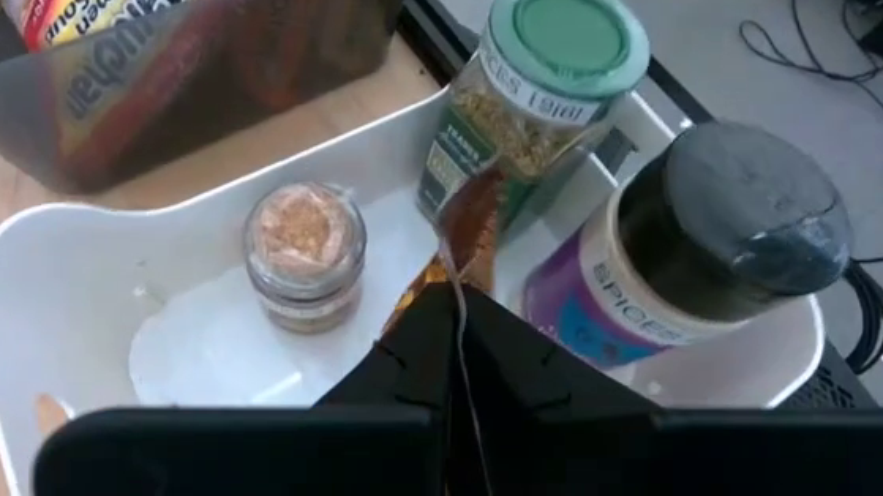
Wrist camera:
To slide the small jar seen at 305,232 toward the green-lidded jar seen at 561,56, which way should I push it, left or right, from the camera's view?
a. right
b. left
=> a
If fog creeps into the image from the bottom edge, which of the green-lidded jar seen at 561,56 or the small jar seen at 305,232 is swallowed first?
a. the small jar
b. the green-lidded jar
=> a
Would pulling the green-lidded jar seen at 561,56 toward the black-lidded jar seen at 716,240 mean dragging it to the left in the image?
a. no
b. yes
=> a
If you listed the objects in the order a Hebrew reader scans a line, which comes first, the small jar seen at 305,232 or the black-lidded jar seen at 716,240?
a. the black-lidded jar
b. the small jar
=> a
